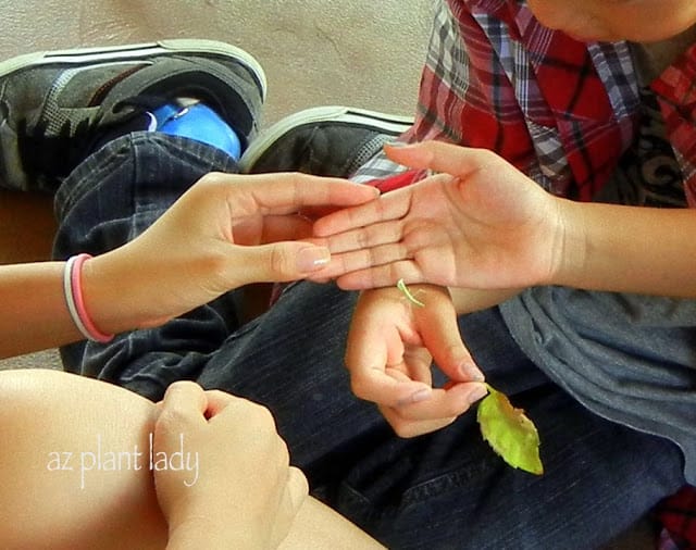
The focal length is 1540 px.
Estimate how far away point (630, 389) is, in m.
0.845
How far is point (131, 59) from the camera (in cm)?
107.2
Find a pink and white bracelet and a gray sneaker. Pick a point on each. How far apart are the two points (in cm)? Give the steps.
Pink and white bracelet: at (79, 300), depth ≈ 81.6 cm
Gray sneaker: at (322, 141), depth ≈ 103.2 cm
Gap across the image ≈ 16.2 cm
Depth gap = 103.2 - 81.6 = 21.6 cm
Straight-line distance = √(gap across the image² + depth gap²) = √(16.2² + 21.6²) = 27.0 cm
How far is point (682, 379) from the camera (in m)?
0.847
